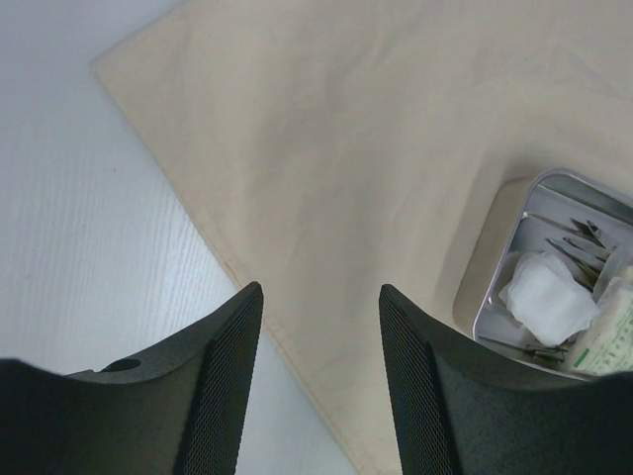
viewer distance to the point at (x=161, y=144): 27.3 centimeters
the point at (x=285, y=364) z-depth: 31.6 centimeters
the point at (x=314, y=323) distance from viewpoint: 31.5 centimeters
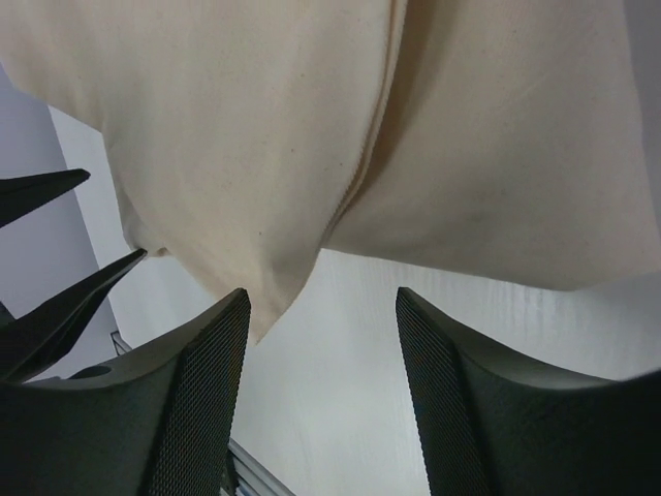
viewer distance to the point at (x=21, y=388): 4.3 centimeters
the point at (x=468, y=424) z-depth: 7.9 centimeters
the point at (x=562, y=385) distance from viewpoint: 6.3 centimeters
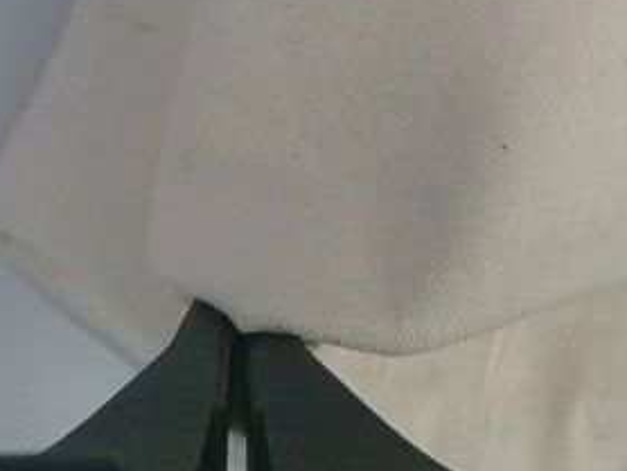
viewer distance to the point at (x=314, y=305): 12.9 centimeters
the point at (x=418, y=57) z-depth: 13.8 centimeters
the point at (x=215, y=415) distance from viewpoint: 9.3 centimeters
